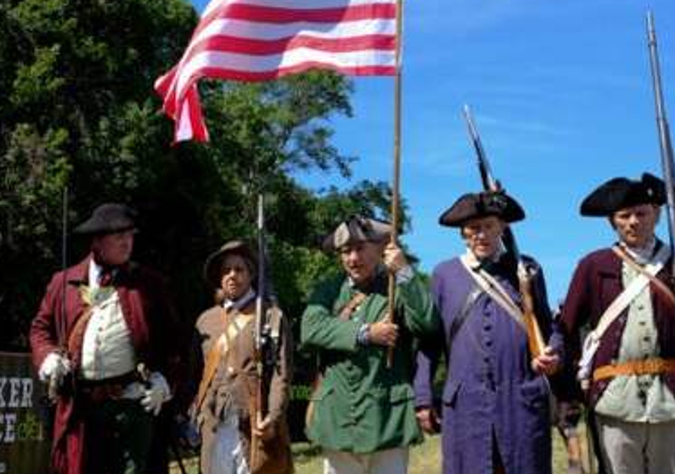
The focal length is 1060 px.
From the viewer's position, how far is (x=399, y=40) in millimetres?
6306

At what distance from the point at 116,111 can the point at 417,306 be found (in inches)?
818

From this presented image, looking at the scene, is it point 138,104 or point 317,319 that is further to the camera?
point 138,104

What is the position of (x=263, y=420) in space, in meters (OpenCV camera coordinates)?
(-0.43, 1.05, 6.08)

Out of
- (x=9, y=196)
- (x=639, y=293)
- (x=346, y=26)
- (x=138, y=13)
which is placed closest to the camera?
(x=639, y=293)

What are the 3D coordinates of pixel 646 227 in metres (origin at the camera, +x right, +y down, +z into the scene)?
(1.65, -0.05, 5.70)

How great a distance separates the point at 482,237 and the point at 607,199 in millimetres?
693

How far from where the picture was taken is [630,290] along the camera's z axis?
5.53 m

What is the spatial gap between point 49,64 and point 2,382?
1545cm

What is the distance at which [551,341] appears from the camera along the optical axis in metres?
5.58

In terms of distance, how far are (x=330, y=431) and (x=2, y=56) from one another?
774 inches

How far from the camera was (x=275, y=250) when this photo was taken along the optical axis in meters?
35.3

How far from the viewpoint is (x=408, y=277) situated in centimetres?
577

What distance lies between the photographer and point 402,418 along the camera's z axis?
18.9 ft

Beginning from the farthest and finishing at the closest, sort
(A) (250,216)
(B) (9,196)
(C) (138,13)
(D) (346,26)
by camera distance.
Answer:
(A) (250,216)
(C) (138,13)
(B) (9,196)
(D) (346,26)

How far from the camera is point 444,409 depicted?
5.77 m

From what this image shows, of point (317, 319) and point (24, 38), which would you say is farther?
point (24, 38)

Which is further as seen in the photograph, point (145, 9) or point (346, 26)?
point (145, 9)

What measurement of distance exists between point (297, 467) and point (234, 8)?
9.23 meters

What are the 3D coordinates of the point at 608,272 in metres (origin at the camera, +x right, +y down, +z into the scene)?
(1.44, 0.19, 5.65)

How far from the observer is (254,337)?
20.6ft

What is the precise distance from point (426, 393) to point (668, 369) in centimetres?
127

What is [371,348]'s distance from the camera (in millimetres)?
5898
